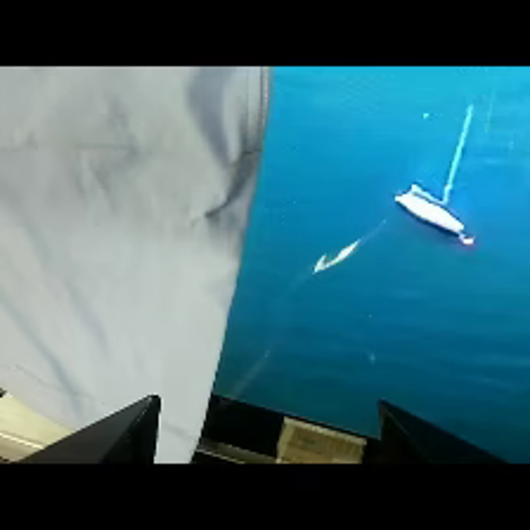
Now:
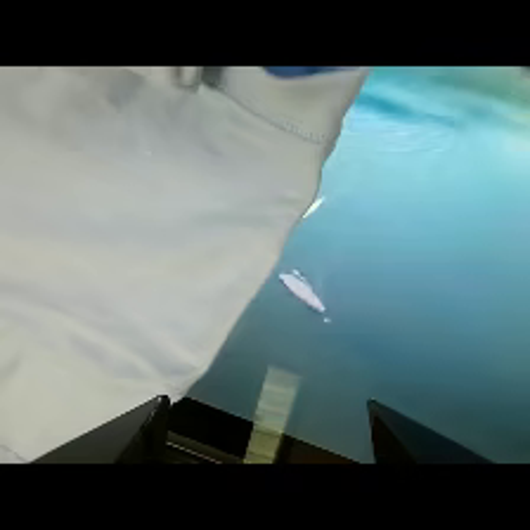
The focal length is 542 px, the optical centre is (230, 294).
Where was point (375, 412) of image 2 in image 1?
on the gripper
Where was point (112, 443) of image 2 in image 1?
on the gripper
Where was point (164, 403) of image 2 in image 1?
on the gripper
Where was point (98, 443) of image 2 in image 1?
on the gripper
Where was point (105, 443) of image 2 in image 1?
on the gripper
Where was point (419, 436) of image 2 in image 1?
on the gripper
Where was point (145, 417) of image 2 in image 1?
on the gripper
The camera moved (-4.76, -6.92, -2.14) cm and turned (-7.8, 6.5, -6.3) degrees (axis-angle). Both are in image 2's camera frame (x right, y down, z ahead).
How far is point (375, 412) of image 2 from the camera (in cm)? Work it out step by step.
Match in image 1: it moves with the camera, so can't triangulate
Depth ≈ 18.1 cm
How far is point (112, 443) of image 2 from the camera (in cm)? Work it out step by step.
Match in image 1: it moves with the camera, so can't triangulate
Depth ≈ 14.7 cm
